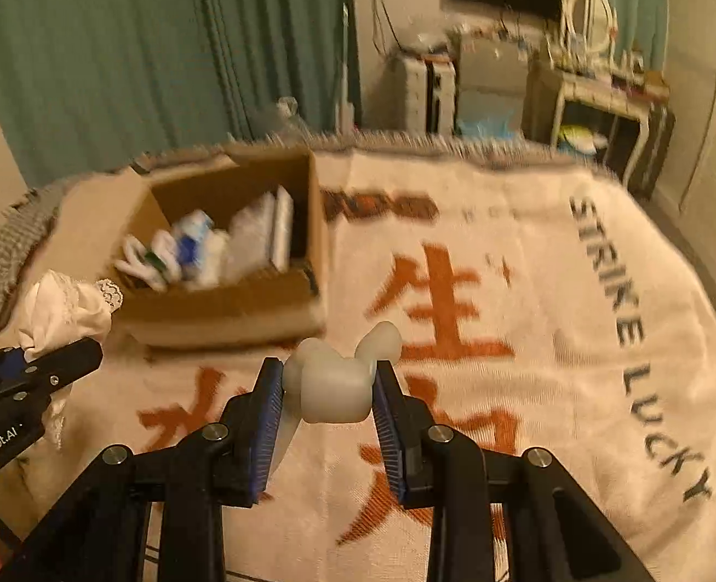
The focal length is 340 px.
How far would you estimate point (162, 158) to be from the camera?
59.1cm

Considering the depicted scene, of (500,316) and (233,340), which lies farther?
(500,316)

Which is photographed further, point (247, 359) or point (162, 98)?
point (162, 98)

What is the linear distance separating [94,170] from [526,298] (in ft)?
4.537

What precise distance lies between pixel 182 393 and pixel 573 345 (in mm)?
418

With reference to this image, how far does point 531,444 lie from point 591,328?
15.6 cm

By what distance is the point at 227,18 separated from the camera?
1.450 metres

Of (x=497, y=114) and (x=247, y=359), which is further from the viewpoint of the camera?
(x=497, y=114)

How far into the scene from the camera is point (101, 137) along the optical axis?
913 mm

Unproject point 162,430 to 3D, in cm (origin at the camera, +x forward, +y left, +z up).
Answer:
(27.7, 19.3, -14.3)

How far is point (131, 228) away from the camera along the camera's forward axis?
0.318 metres

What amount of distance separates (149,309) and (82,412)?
0.187 meters

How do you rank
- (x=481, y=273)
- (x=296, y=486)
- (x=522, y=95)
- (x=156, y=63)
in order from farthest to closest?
(x=522, y=95), (x=156, y=63), (x=481, y=273), (x=296, y=486)

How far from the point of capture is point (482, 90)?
1.451 metres

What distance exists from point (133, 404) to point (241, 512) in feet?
0.580

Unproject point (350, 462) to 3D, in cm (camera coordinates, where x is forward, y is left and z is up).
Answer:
(25.4, 0.3, -14.1)

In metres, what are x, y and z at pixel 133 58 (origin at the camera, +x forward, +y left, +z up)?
(0.955, 0.946, 1.008)

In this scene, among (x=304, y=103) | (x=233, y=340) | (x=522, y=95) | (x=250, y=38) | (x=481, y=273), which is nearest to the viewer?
(x=233, y=340)

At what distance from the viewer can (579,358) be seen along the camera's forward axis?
0.303m

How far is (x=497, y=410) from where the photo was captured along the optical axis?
0.917ft

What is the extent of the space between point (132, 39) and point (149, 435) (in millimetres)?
1576

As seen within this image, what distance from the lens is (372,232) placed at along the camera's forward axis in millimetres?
428

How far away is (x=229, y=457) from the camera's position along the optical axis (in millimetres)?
67
